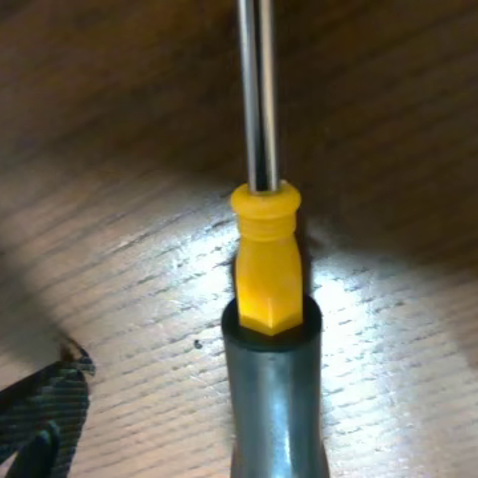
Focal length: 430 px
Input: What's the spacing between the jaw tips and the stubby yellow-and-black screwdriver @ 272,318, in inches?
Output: 1.3 inches
